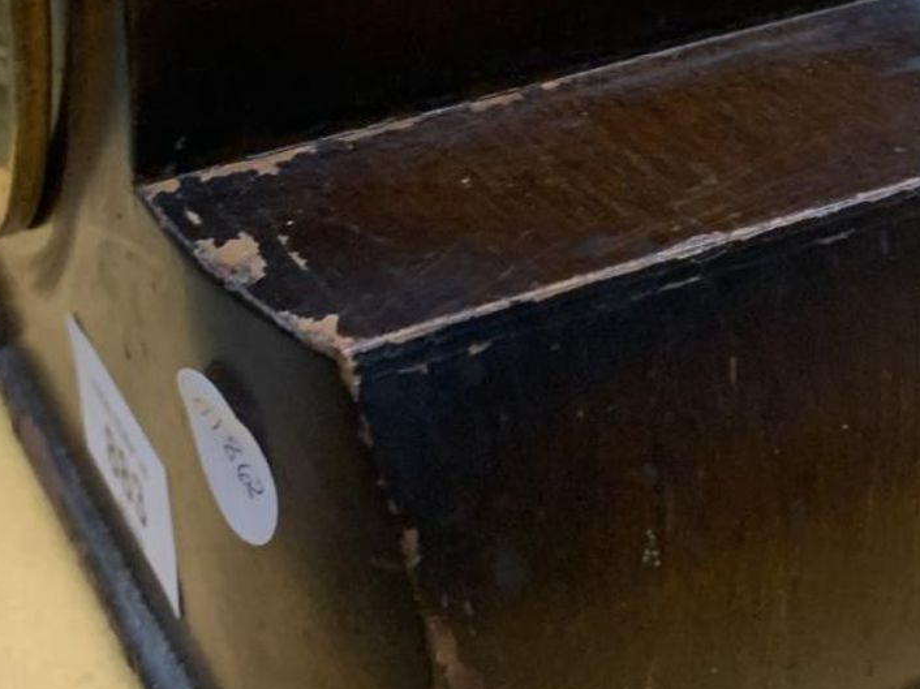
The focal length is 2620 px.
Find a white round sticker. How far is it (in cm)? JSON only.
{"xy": [231, 460], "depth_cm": 26.8}
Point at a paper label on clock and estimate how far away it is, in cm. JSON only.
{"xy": [125, 463], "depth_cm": 30.9}
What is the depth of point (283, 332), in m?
0.25
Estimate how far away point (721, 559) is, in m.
0.27
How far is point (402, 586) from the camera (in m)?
0.25
